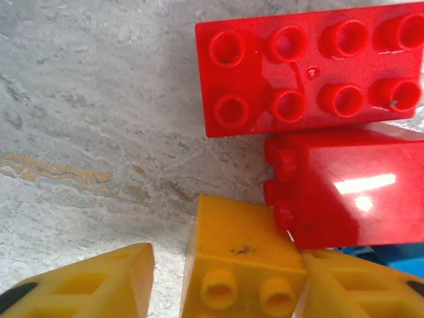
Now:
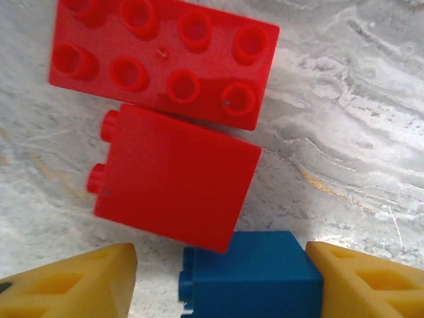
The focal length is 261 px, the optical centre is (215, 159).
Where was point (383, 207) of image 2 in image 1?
out of view
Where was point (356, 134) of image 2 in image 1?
out of view
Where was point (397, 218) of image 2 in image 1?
out of view
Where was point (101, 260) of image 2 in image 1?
on the gripper
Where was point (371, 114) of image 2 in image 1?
out of view
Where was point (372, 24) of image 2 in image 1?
out of view
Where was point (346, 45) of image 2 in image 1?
out of view
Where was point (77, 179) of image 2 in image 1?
[216, 195]
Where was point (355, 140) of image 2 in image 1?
out of view
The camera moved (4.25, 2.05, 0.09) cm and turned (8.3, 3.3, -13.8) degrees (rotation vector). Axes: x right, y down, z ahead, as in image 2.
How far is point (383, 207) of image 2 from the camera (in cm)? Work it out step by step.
In image 1: out of view, so can't triangulate
Estimated depth ≈ 10.5 cm
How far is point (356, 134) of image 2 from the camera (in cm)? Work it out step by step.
In image 1: out of view, so can't triangulate
Estimated depth ≈ 10.0 cm
